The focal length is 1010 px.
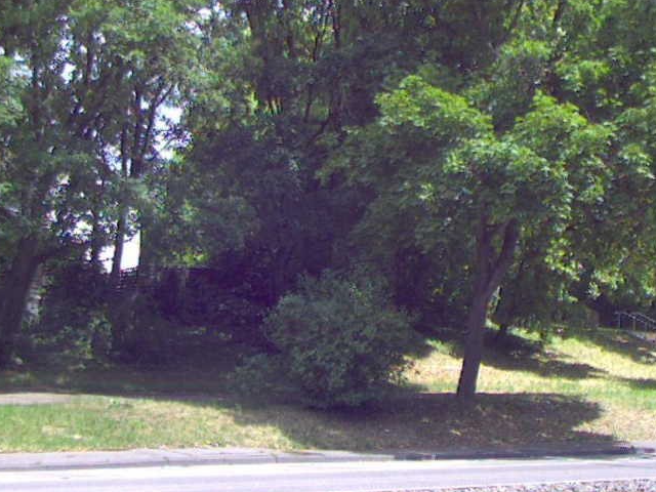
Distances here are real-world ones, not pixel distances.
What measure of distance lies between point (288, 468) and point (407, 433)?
279 inches

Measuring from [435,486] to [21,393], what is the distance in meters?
11.3

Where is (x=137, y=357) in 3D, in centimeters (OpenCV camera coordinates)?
(-512, 285, 2665)

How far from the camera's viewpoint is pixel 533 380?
27575 millimetres

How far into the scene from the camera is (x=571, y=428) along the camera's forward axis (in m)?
23.1

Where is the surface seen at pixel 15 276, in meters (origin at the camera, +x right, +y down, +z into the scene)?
(-7.96, 0.72, 25.22)

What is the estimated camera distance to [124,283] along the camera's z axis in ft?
106

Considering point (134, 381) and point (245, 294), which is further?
point (245, 294)

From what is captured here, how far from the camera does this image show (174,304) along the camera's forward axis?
32109 mm

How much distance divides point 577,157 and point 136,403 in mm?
9182

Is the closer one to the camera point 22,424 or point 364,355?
point 22,424

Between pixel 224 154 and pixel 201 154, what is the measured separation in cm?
199

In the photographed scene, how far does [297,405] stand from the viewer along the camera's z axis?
2053 cm

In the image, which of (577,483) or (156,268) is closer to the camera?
(577,483)

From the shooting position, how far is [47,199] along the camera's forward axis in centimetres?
2163

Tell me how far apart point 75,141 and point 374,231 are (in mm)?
6918

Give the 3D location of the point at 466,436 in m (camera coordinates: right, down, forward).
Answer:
(2.82, 3.75, 20.68)

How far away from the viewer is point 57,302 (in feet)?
98.4

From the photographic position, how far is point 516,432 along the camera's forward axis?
2206cm

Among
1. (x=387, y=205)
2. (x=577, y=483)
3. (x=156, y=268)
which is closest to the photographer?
(x=577, y=483)

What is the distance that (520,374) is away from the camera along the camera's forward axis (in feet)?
104

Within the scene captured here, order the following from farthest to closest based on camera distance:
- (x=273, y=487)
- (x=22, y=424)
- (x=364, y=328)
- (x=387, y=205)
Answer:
1. (x=387, y=205)
2. (x=364, y=328)
3. (x=22, y=424)
4. (x=273, y=487)

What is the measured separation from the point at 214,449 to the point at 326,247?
593 inches
